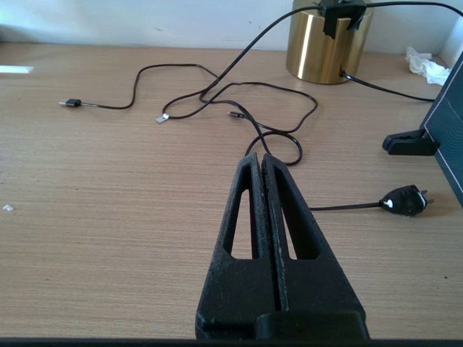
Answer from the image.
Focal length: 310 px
Input: If the camera pans right, will the black clip drift toward the middle of the frame?
Output: Yes.
Input: Suppose you trimmed away the right half of the picture. Would most of the black plug remain?
Output: No.
Input: In standard image coordinates, where y grows downward, which of the black clip or the black plug has the smaller y value?
Output: The black clip.
